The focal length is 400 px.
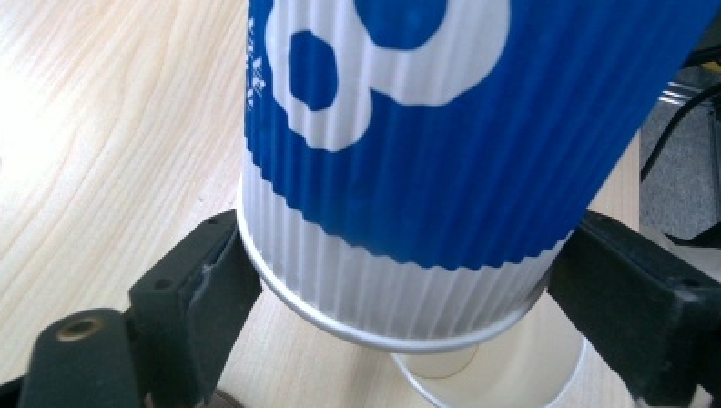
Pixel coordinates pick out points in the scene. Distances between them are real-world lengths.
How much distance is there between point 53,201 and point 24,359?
9.0 cm

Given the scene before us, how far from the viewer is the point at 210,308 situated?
0.073 meters

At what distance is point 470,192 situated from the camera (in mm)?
56

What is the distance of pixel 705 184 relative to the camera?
111.3 cm

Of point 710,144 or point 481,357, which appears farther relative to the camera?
point 710,144

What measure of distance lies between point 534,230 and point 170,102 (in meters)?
0.271

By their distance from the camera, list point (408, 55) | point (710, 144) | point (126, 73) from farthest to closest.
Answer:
point (710, 144) > point (126, 73) > point (408, 55)

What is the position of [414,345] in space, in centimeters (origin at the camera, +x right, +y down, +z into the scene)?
(1.0, 2.7, 7.6)

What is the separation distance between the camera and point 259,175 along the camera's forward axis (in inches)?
2.73

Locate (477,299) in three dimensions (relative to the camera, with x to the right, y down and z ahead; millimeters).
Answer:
(21, 17, 72)

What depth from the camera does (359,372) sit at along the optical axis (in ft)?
0.709

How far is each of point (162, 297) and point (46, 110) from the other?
0.276 meters

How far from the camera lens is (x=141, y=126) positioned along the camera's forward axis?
26.3 cm

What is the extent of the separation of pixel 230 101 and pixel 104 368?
9.76 inches

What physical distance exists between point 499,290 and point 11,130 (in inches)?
12.45

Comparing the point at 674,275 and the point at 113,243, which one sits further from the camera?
the point at 113,243

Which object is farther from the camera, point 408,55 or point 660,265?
point 660,265

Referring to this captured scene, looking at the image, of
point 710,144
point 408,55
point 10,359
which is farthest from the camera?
point 710,144

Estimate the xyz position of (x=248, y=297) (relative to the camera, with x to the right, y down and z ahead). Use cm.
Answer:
(-2.6, 2.2, 9.2)

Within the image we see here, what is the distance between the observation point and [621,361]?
0.073 metres

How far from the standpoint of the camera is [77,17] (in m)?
0.294

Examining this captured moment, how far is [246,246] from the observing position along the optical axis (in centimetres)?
8.3

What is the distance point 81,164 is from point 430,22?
0.276 meters
